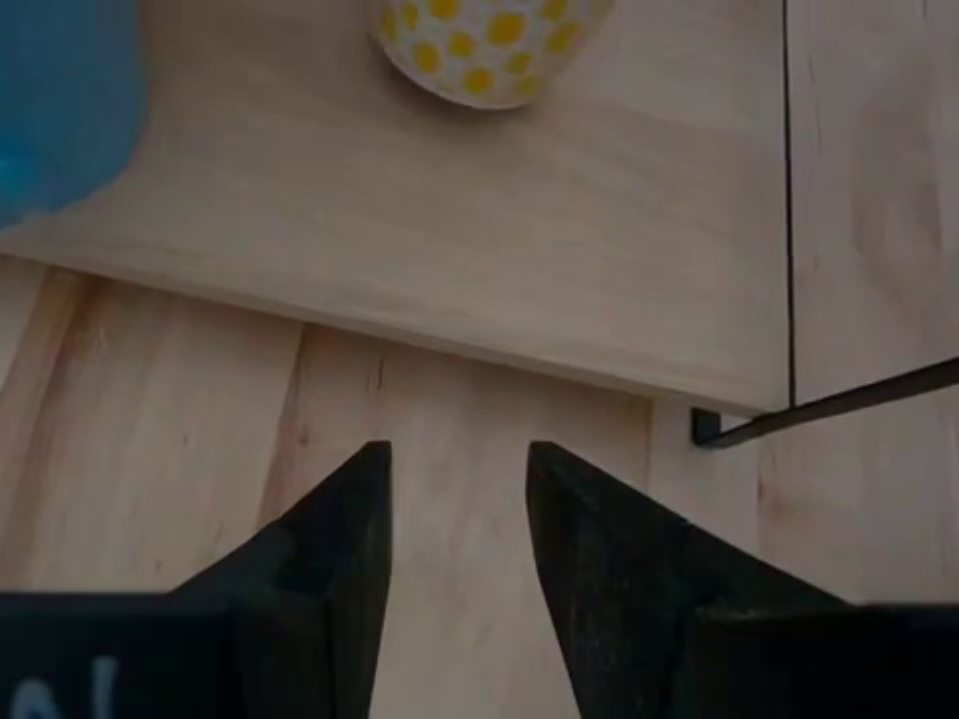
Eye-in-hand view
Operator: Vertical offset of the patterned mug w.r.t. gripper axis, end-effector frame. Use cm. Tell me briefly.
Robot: I'd say 7.7 cm up.
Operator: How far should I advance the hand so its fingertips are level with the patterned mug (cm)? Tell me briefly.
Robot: About 11.1 cm, forward only.
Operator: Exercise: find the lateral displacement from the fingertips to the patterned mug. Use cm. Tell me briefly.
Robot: Should be 0.9 cm right.
